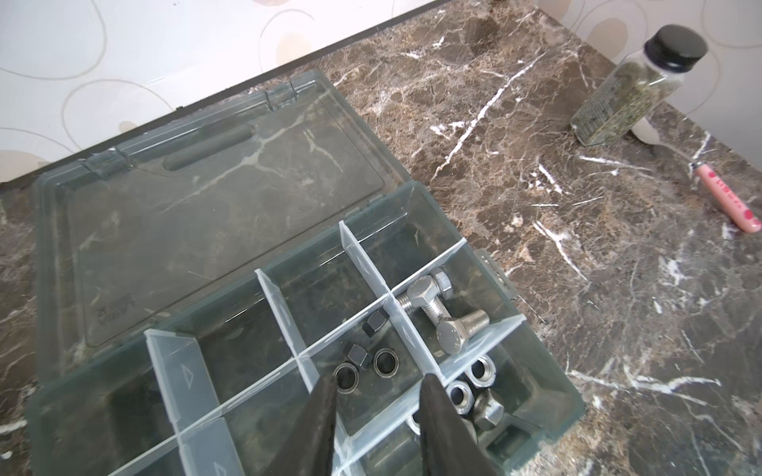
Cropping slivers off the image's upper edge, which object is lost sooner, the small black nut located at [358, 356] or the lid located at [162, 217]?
the lid
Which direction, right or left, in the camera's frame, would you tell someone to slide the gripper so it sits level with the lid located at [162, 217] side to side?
left
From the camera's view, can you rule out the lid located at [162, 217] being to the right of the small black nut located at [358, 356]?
yes
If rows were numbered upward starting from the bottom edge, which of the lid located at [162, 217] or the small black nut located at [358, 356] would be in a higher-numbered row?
the lid
